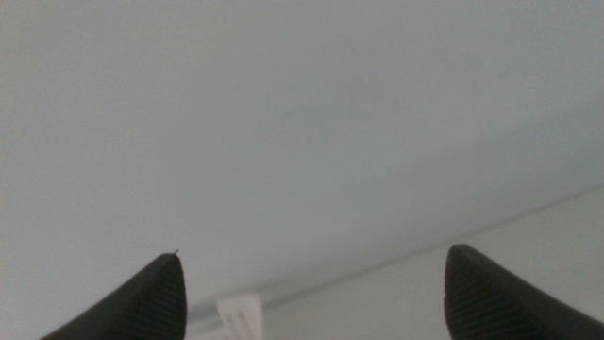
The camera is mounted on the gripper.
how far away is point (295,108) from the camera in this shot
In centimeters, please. 53 cm
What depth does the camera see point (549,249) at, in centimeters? 61 cm
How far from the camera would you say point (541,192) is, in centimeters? 71 cm
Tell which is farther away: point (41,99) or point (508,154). point (508,154)
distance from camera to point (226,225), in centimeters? 60 cm
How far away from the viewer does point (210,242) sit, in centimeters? 61 cm
